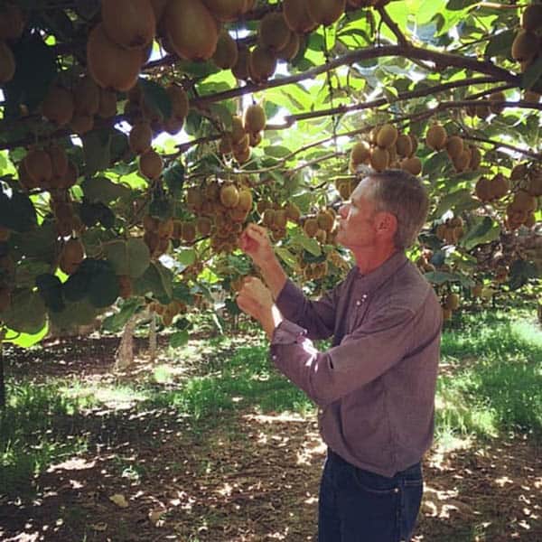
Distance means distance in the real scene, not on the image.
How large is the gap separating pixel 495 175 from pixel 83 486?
340cm

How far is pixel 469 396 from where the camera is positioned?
6.12m

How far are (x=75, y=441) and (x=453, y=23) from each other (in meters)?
4.61

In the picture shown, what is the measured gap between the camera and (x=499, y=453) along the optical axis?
435 centimetres

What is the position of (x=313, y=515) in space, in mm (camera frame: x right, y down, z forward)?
(247, 1436, 3346)

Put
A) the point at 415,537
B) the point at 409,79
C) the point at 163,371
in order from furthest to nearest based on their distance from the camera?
the point at 163,371 > the point at 415,537 > the point at 409,79

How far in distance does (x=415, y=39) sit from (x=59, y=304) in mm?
1385

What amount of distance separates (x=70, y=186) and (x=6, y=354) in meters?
10.3

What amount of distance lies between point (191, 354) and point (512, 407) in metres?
6.03

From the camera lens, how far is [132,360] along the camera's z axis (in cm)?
921

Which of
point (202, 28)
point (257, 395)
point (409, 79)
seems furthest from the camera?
point (257, 395)

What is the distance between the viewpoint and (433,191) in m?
2.68

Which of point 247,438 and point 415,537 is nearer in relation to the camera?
point 415,537

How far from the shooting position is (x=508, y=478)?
383cm

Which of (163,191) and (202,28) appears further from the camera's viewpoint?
(163,191)

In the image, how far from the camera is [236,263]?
3840 mm

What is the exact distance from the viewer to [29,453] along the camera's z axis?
4.68 metres

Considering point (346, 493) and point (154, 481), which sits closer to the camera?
point (346, 493)

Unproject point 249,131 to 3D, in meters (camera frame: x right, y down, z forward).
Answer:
(-0.06, -0.37, 1.50)

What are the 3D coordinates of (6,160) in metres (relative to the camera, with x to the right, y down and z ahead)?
(-0.92, -0.38, 1.97)

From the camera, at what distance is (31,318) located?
1237 millimetres

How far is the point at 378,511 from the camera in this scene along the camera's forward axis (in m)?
1.53

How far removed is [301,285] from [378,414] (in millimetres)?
3228
